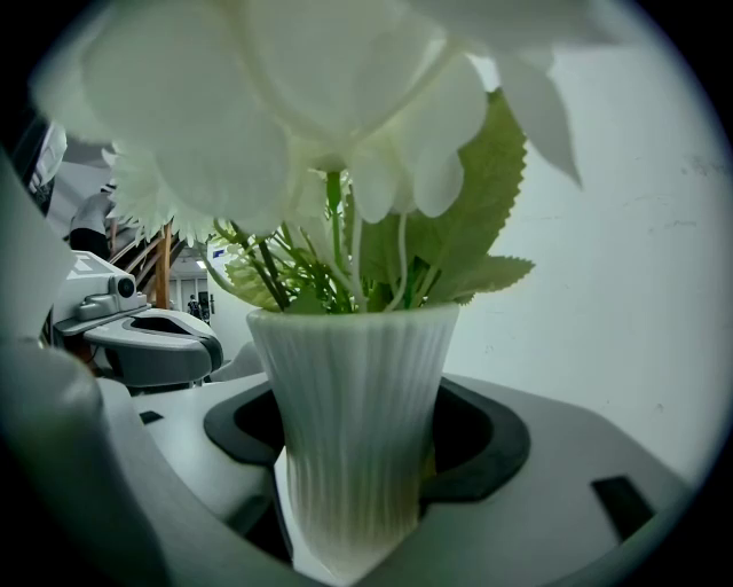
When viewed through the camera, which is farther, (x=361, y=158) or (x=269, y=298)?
(x=269, y=298)

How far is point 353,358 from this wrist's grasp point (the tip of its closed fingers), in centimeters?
6.7

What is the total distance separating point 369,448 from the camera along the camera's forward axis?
5.6 centimetres

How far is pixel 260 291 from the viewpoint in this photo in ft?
0.21

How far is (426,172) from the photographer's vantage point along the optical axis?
0.04 meters

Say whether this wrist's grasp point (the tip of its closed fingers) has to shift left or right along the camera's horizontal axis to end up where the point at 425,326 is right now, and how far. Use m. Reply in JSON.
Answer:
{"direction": "right", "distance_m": 0.025}

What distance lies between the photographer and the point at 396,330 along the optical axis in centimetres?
4.9

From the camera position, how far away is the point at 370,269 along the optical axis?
5.9cm

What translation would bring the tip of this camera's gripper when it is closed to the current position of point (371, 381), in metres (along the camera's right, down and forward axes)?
(0.008, -0.025, -0.056)

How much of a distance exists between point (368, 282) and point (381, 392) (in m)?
0.04

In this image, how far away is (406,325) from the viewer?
0.05 meters

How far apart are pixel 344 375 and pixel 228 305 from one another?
11.299 feet

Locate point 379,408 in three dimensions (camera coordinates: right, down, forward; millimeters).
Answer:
(4, 41, 54)

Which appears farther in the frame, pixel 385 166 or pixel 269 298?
pixel 269 298

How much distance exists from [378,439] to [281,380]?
0.04 meters

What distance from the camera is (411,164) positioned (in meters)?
0.04

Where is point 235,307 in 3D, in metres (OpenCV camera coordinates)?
(-2.213, 0.264, 2.472)

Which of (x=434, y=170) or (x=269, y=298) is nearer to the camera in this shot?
(x=434, y=170)

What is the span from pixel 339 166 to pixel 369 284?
1.57 inches

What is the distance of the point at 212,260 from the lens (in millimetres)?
2732

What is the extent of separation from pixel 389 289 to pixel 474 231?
0.04 metres

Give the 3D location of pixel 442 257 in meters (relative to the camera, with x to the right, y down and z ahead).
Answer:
(0.026, -0.012, 0.058)

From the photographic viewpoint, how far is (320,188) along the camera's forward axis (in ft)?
0.16

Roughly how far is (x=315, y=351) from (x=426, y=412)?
52 mm
